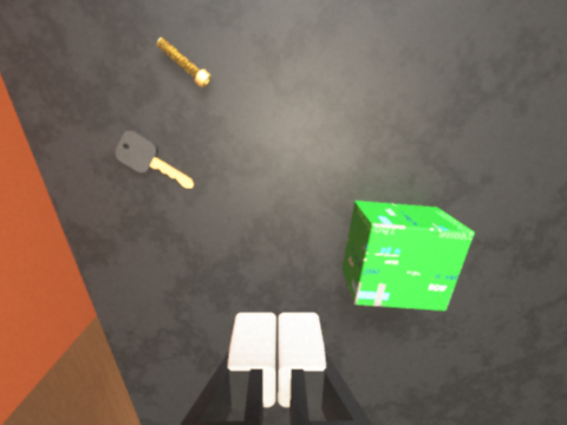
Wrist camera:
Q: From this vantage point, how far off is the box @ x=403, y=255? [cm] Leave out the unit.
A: 17.1
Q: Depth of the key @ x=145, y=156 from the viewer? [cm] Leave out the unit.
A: 18.8
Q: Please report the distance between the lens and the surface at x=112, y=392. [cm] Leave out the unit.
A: 119.7
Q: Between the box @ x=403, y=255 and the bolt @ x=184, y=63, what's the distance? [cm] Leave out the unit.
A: 17.2
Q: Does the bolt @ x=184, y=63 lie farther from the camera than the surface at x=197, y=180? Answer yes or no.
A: No
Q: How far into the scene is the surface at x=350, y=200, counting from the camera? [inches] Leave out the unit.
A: 8.0
